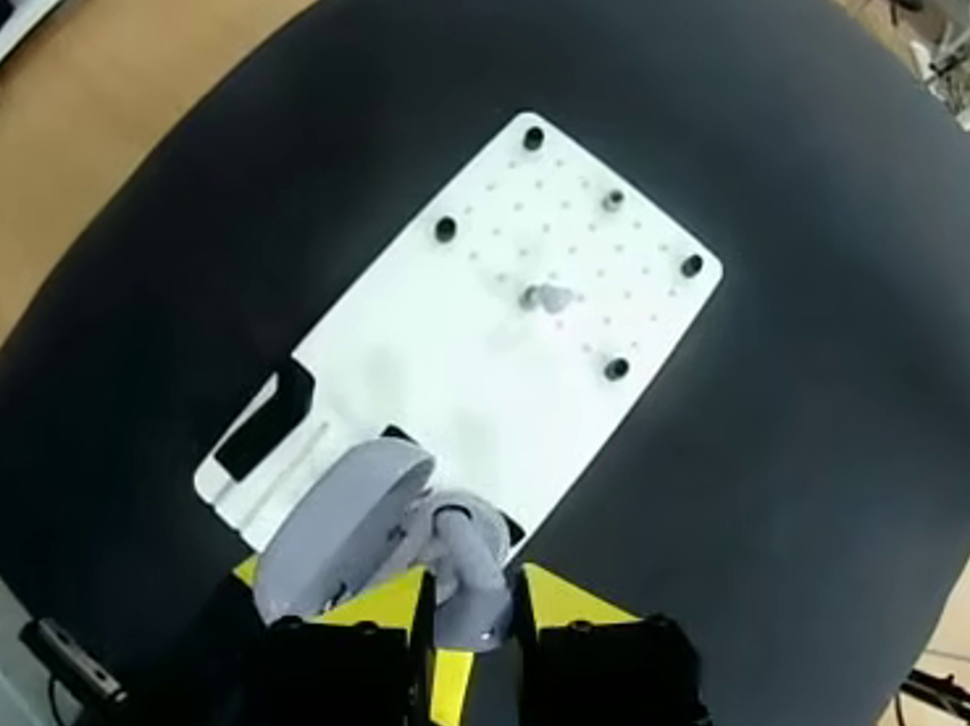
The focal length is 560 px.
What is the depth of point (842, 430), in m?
0.319
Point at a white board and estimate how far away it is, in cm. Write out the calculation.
Position in the image: (437, 348)
Edges: (348, 289), (578, 477)
Span in pixels = sqrt((578 - 348)**2 + (477 - 289)**2) = 297 px
Actual span ~ 16.1 cm
Distance from the camera = focal length * actual span / span in pixels = 560 * 16.1 / 297 = 30.4 cm
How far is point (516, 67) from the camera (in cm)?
33.4
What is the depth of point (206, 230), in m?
0.298
